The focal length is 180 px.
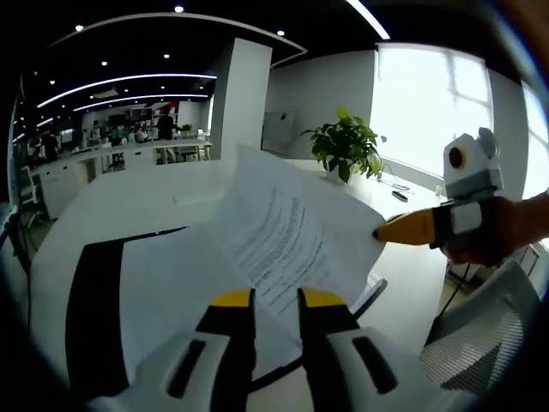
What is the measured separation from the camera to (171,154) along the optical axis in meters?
3.582

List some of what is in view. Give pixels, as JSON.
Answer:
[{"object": "page", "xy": [283, 223]}]

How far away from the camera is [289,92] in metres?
3.139

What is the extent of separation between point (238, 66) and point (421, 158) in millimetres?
2903

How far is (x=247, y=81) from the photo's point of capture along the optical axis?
93.62 inches

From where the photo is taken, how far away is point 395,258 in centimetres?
31.3

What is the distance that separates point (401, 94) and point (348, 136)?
1.906 meters

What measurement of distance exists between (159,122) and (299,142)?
3.329 metres

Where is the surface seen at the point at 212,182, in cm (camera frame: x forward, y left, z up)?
(63.1, 23.7, 8.6)

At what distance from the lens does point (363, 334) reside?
0.170ft

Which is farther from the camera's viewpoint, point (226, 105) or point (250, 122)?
point (250, 122)

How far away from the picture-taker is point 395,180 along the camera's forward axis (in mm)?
1281

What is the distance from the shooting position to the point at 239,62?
2141 millimetres

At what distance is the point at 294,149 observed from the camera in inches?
128.23

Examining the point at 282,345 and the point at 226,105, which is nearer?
the point at 282,345

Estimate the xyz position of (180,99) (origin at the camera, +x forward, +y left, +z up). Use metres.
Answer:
(4.989, 3.459, 3.827)

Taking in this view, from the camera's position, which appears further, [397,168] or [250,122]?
[250,122]

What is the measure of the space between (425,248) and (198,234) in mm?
543
